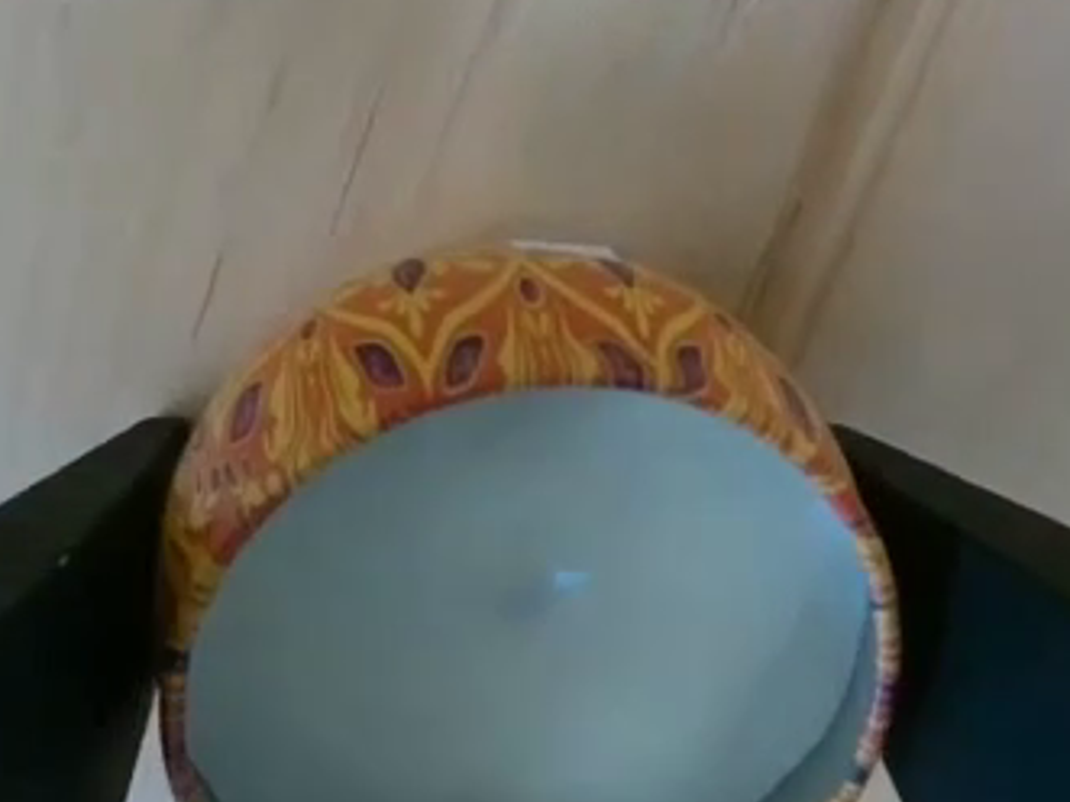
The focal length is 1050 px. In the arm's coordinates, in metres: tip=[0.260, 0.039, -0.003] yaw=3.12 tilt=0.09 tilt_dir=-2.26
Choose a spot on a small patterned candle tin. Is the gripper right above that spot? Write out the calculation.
Small patterned candle tin: at (528, 548)
Going straight down, the gripper lands at: (497, 467)
Error right in the image ≈ -0.001 m
Error up in the image ≈ 0.007 m (measured parallel to the ground, though from here the point appears below the landing spot)
Image right, in the arm's axes = (cos(yaw), sin(yaw)) = (cos(3.12), sin(3.12)) = (-1.000, 0.022)
Image up, in the arm's axes = (-sin(yaw), cos(yaw)) = (-0.022, -1.000)
Move = error right × image right + error up × image up = -0.001 × (-1.000, 0.022) + 0.007 × (-0.022, -1.000) = (0.001, -0.007) m
Target = tip + move = (0.260, 0.039) + (0.001, -0.007) = (0.261, 0.032) m
Distance to move = √(0.001² + (-0.007)²) = 0.007 m
Lined up (within 0.02 m)? 0.007 < 0.02, so yes
